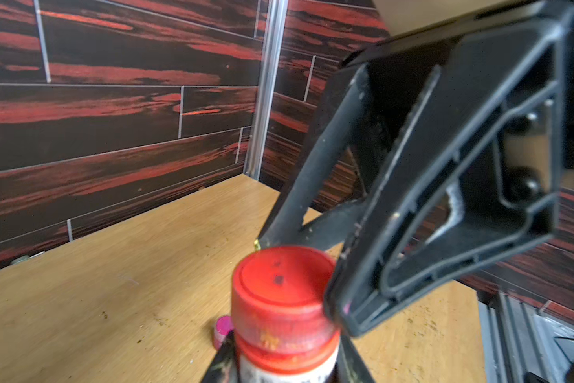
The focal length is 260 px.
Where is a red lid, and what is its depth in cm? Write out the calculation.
Position in the image: (281, 278)
Endpoints: (281, 246), (285, 353)
Size in the image = √((285 - 281)² + (353 - 246)²) = 107 px
True size ≈ 2.9 cm
Depth = focal length · true size / size in the image = 260 · 2.9 / 107 = 7.0 cm
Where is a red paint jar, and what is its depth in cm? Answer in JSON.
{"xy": [286, 336], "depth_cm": 6.5}
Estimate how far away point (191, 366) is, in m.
0.342
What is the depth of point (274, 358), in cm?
6.7
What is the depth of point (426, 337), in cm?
46.3
